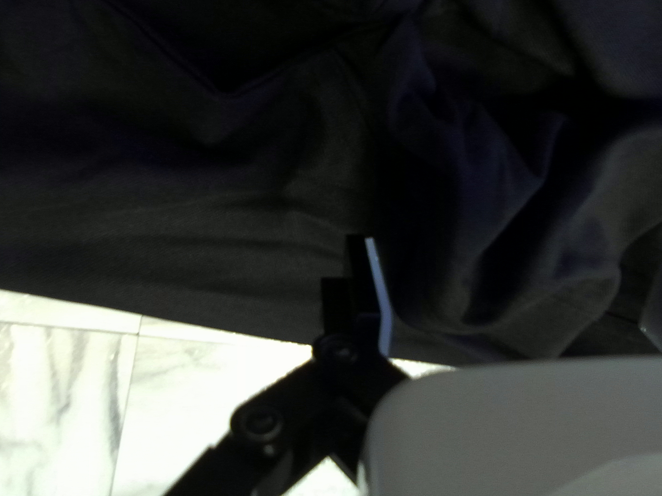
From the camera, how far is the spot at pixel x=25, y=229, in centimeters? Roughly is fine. Close to 15cm.
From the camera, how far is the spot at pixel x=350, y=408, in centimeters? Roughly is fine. Close to 10cm.
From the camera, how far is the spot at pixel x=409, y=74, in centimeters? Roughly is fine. Close to 16cm.
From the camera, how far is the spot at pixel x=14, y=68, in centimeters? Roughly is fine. Close to 13cm.
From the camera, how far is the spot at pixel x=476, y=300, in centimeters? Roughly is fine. Close to 18cm.
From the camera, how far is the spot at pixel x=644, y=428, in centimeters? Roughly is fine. Close to 7cm.
